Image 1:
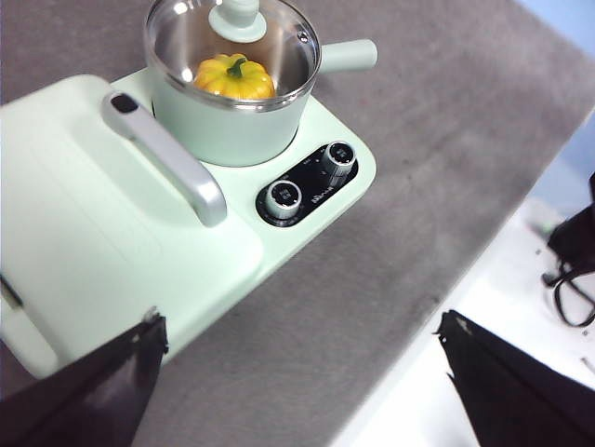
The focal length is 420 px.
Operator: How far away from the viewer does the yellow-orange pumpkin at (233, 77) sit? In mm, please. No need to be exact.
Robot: 383 millimetres
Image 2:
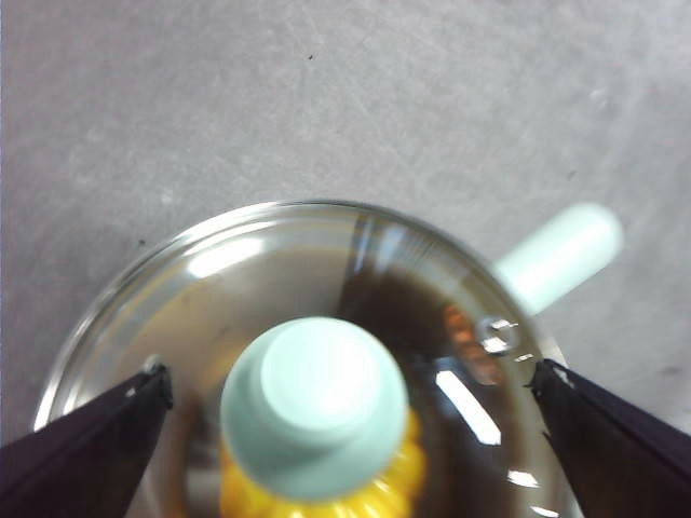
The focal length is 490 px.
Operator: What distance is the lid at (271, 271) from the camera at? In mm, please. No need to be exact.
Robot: 176 millimetres
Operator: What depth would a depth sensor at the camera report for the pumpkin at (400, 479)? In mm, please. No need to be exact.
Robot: 145 millimetres
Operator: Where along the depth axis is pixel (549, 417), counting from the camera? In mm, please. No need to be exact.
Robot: 112 millimetres
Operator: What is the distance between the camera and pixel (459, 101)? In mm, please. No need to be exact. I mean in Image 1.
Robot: 638 millimetres
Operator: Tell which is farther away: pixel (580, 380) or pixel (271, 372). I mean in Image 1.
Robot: pixel (580, 380)
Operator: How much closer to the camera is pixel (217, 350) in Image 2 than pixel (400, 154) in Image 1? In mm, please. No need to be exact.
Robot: 400 millimetres
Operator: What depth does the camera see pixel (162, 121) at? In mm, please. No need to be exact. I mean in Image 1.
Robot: 406 millimetres
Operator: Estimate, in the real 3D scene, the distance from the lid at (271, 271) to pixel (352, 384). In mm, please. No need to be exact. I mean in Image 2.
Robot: 77 millimetres
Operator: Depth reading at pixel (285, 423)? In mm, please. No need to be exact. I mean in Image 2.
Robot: 105 millimetres
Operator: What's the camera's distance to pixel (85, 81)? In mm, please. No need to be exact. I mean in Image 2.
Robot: 405 millimetres
